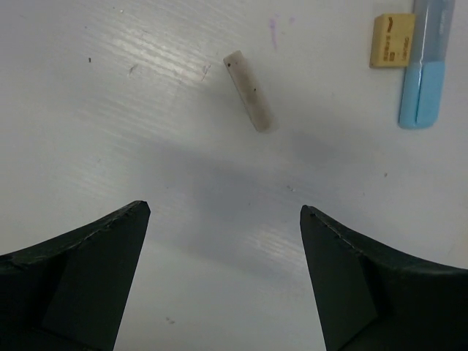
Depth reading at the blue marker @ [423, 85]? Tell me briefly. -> Depth: 0.193 meters.
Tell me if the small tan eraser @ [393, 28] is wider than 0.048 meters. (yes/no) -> no
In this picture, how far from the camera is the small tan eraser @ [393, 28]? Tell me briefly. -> 0.185 meters.
